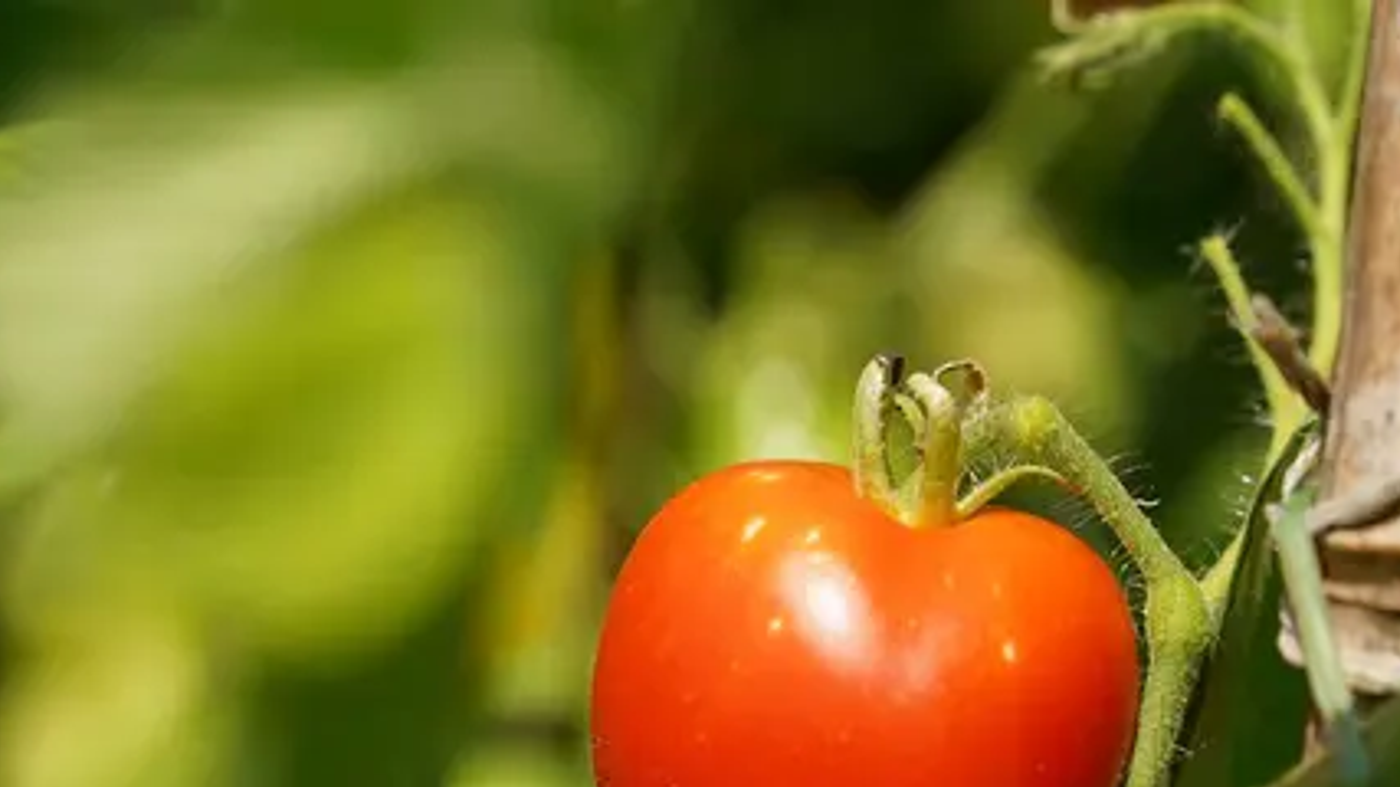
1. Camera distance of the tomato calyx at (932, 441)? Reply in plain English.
The camera depth at the tomato calyx at (932, 441) is 0.46 m.
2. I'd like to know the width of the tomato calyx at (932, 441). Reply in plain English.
The real-world width of the tomato calyx at (932, 441) is close to 0.02 m.
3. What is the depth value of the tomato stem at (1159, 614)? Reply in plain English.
The tomato stem at (1159, 614) has a depth from the camera of 0.47 m.
